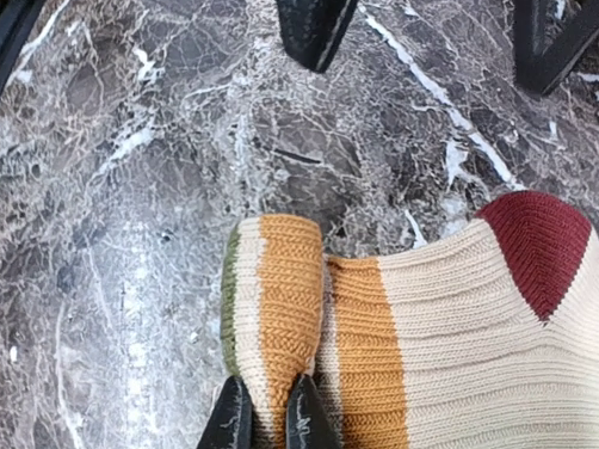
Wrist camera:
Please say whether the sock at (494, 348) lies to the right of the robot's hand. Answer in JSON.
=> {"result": true}
